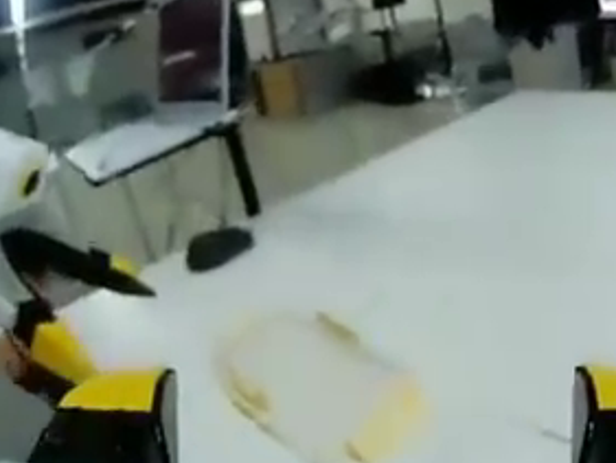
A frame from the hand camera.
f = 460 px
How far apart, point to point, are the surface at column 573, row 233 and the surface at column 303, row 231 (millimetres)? 351
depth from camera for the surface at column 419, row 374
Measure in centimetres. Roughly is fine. 34
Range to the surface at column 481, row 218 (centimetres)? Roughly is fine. 55
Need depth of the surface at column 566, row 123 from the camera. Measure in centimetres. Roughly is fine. 80
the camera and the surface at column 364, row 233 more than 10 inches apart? Yes.
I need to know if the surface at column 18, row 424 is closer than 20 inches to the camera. Yes.
